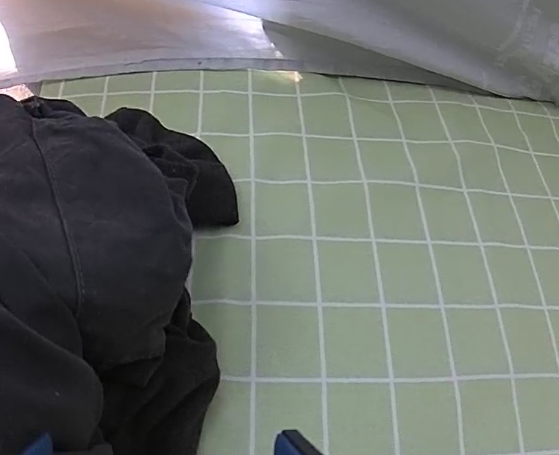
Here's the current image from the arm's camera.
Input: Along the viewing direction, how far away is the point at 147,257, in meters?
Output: 0.213 meters
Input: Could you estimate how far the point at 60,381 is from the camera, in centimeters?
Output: 16.7 centimeters
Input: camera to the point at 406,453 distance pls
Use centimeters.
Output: 26.3 centimeters
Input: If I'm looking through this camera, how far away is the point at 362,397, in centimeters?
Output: 28.1 centimeters
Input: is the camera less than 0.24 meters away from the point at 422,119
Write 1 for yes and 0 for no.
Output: 0
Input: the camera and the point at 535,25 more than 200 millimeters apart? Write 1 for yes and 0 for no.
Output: 1
